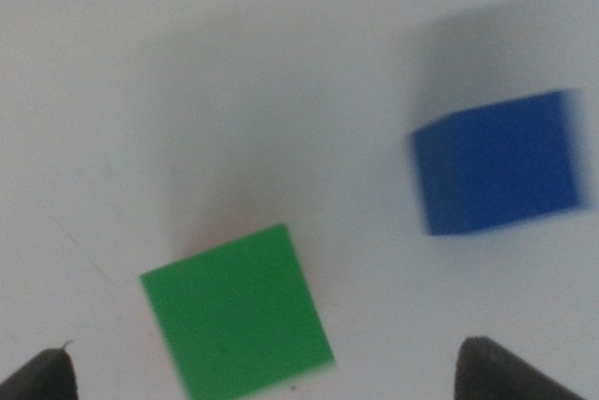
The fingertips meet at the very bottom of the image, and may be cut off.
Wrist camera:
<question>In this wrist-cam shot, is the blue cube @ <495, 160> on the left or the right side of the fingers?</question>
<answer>Right.</answer>
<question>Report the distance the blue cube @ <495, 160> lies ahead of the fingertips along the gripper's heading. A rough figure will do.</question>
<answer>14 cm.</answer>
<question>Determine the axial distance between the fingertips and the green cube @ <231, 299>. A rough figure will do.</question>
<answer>8 cm.</answer>
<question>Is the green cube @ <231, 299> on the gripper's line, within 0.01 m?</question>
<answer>No.</answer>
